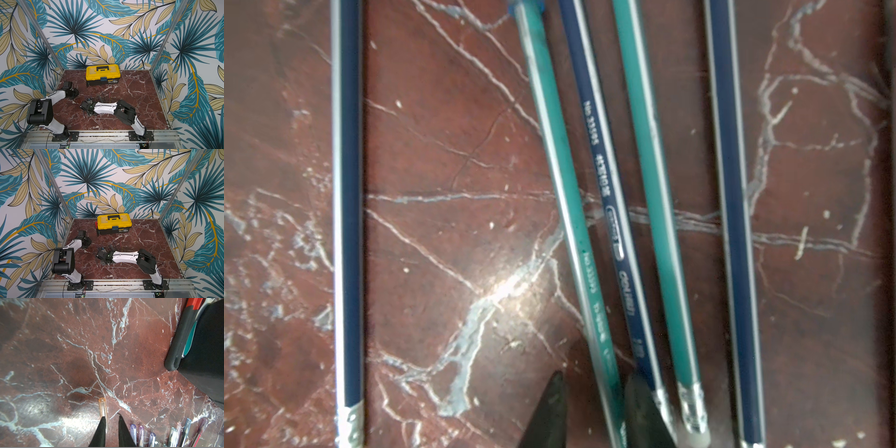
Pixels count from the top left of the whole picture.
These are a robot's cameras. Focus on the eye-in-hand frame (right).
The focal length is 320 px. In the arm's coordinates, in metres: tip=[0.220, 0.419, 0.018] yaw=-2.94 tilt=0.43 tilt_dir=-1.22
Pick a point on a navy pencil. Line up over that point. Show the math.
Navy pencil: at (604, 163)
Where the gripper would land: (596, 383)
Error right in the image: about 0.002 m
Error up in the image: about 0.063 m
Image right, in the arm's axes = (cos(yaw), sin(yaw)) = (cos(-2.94), sin(-2.94)) = (-0.980, -0.200)
Image up, in the arm's axes = (-sin(yaw), cos(yaw)) = (0.200, -0.980)
Move = error right * image right + error up * image up = 0.002 * (-0.980, -0.200) + 0.063 * (0.200, -0.980) = (0.011, -0.062) m
Goal = tip + move = (0.220, 0.419) + (0.011, -0.062) = (0.231, 0.357) m
Length of the move = sqrt(0.011^2 + (-0.062)^2) = 0.063 m
Lined up already (within 0.02 m)? 0.063 >= 0.02, so no
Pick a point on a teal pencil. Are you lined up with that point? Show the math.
Teal pencil: at (560, 163)
Where the gripper would land: (596, 383)
Error right in the image: about -0.011 m
Error up in the image: about 0.062 m
Image right, in the arm's axes = (cos(yaw), sin(yaw)) = (cos(-2.94), sin(-2.94)) = (-0.980, -0.200)
Image up, in the arm's axes = (-sin(yaw), cos(yaw)) = (0.200, -0.980)
Move = error right * image right + error up * image up = -0.011 * (-0.980, -0.200) + 0.062 * (0.200, -0.980) = (0.023, -0.059) m
Goal = tip + move = (0.220, 0.419) + (0.023, -0.059) = (0.243, 0.360) m
Length of the move = sqrt(0.023^2 + (-0.059)^2) = 0.063 m
Lined up (within 0.02 m)? 0.063 >= 0.02, so no
